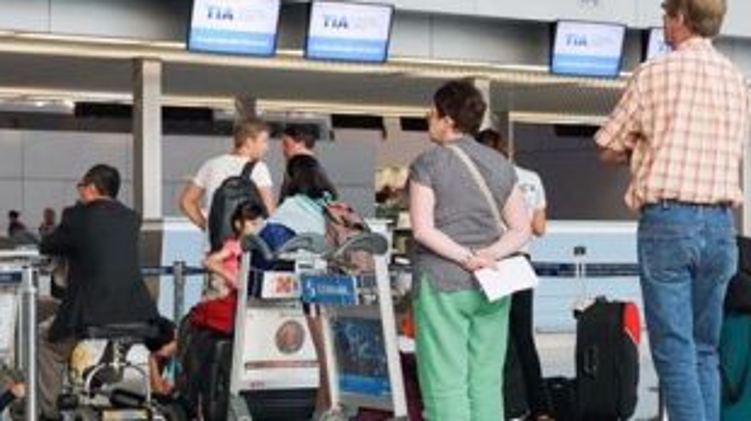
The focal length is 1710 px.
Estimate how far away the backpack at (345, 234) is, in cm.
708.6
